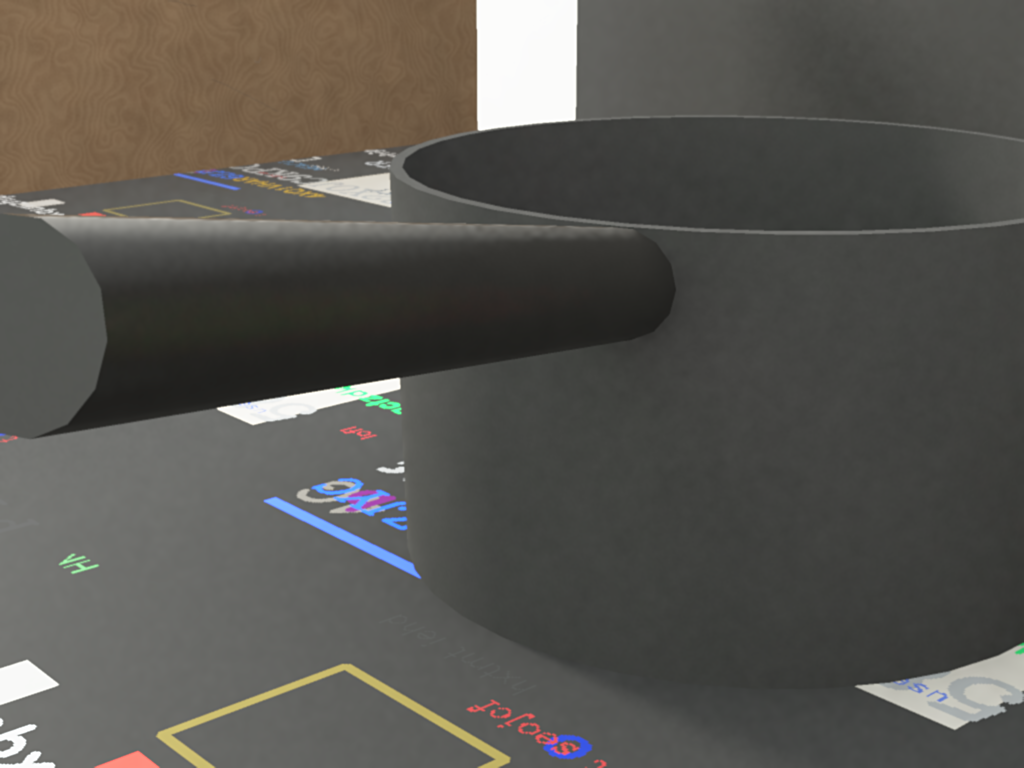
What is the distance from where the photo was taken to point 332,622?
0.357 m

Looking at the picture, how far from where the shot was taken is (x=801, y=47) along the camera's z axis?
1001mm

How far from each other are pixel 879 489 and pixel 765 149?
0.167 m

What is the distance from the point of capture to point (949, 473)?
319 millimetres

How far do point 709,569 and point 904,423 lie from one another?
0.048m

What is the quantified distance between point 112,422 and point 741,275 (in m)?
0.162

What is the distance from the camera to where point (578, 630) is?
0.336 m

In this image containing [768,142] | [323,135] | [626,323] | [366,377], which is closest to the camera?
[366,377]

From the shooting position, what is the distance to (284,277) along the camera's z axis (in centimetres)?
18.0

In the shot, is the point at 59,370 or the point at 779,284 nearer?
the point at 59,370

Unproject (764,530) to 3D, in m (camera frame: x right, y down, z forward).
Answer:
(0.050, 0.029, 0.316)

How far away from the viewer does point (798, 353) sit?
0.304 metres

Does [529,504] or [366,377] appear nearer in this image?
[366,377]

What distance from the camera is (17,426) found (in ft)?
0.511

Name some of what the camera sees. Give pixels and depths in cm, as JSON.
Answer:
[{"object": "pot", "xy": [654, 462], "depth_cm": 31.7}]

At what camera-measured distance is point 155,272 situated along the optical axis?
15.9cm

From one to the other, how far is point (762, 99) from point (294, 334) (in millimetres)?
889

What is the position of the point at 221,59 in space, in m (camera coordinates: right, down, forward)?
(-0.171, -0.191, 0.940)
